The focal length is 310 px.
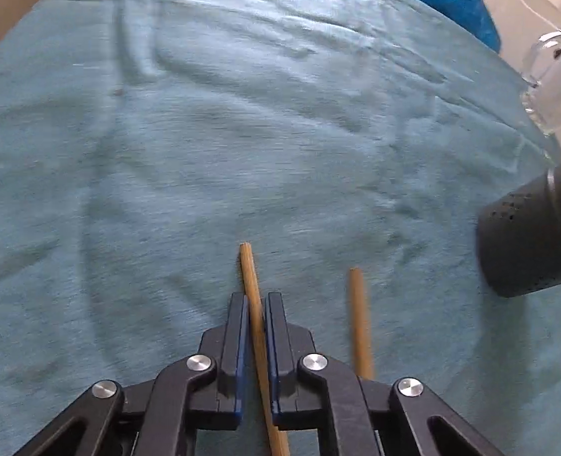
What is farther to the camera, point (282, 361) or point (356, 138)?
point (356, 138)

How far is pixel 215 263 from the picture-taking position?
13.2 centimetres

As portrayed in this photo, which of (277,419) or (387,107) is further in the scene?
(387,107)

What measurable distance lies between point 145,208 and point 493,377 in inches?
9.64

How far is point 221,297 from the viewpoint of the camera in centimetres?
12.8

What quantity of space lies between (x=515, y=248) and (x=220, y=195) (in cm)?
18.4

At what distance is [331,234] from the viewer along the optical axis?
154mm

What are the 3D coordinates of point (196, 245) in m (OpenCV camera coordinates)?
(-0.037, 0.008, 0.132)

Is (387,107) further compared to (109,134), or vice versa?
(387,107)

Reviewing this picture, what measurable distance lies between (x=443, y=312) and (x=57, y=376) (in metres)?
0.203

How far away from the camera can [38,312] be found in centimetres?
9.9

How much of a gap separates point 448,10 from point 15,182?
597mm

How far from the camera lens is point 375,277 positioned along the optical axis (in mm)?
154

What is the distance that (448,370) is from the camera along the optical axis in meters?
0.150

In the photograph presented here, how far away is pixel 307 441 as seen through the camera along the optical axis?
11.7cm

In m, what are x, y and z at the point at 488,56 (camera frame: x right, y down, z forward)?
(0.331, -0.260, 0.339)

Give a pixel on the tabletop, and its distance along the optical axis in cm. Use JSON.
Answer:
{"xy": [209, 113], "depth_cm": 15.6}

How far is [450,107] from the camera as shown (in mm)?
233
